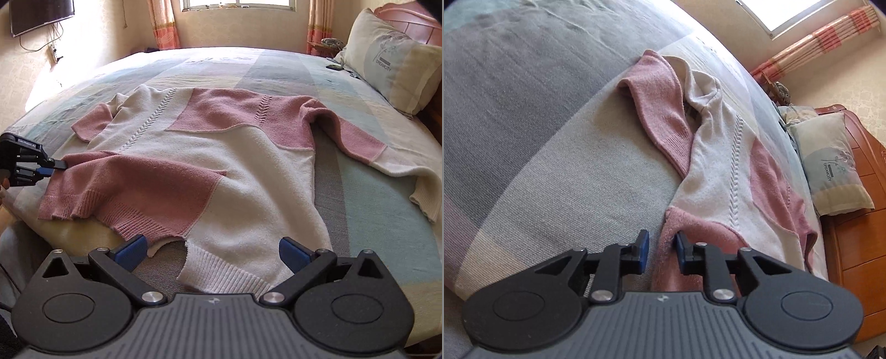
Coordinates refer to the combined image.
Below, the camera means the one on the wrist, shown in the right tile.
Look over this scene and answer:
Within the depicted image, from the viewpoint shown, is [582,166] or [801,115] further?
[801,115]

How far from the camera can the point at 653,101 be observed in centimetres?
23.1

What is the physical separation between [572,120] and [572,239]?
106 millimetres

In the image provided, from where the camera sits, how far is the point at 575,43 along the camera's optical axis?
0.208 meters

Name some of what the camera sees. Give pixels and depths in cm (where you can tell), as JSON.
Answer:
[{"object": "striped bedspread", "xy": [560, 176], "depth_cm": 14.5}, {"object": "sweater", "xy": [723, 171], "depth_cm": 29.2}, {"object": "wooden headboard", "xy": [858, 240]}]

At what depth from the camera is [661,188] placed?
0.690 feet

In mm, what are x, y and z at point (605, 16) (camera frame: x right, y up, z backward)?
(-113, 334, -289)

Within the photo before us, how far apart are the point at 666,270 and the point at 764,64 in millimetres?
2574

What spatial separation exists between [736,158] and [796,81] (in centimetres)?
252.8

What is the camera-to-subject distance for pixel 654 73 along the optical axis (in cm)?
23.2

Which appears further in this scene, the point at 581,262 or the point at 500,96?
the point at 500,96

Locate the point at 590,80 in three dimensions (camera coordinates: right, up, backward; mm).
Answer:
(-81, 120, -201)

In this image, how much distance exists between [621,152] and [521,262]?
131 millimetres

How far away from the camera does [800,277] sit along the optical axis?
2.45 inches

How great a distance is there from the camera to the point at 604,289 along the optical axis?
6.5 centimetres

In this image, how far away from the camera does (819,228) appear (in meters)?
0.784

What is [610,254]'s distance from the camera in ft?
0.308

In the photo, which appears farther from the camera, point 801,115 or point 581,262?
point 801,115
